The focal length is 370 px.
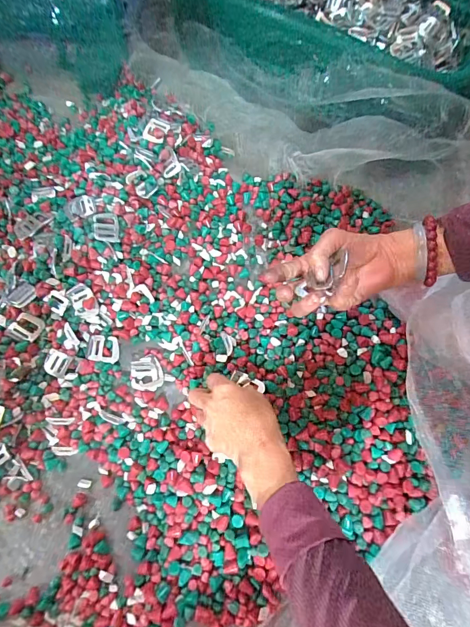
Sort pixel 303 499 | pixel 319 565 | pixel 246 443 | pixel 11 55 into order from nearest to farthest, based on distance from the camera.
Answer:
pixel 319 565 → pixel 303 499 → pixel 246 443 → pixel 11 55

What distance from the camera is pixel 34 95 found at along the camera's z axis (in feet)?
2.062

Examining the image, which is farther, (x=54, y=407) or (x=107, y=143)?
(x=107, y=143)

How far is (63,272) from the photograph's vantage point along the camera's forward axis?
0.487m

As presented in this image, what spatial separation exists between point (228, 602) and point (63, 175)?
616mm

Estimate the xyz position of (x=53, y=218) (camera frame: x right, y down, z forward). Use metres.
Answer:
(-0.260, -0.135, 0.518)

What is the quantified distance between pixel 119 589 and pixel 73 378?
9.87 inches

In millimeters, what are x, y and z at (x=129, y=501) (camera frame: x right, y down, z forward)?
(-130, 229, 451)

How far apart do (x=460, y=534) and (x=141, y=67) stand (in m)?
0.773

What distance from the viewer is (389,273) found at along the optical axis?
0.375 m

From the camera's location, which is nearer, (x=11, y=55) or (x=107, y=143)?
(x=107, y=143)

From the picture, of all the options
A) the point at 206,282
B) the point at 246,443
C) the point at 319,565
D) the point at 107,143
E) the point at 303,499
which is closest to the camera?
the point at 319,565

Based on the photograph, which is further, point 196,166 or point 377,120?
point 196,166

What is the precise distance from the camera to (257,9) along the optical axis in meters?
0.471

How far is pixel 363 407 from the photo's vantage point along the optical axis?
1.498 ft

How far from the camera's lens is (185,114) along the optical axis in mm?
590

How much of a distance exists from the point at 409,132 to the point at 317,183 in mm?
169

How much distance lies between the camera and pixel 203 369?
0.488 metres

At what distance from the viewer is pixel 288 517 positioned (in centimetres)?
28.3

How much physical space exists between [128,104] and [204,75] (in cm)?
13.0

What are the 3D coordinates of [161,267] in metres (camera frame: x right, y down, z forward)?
(-0.106, -0.067, 0.528)

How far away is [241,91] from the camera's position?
561 millimetres

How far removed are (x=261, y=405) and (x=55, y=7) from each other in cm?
72.6
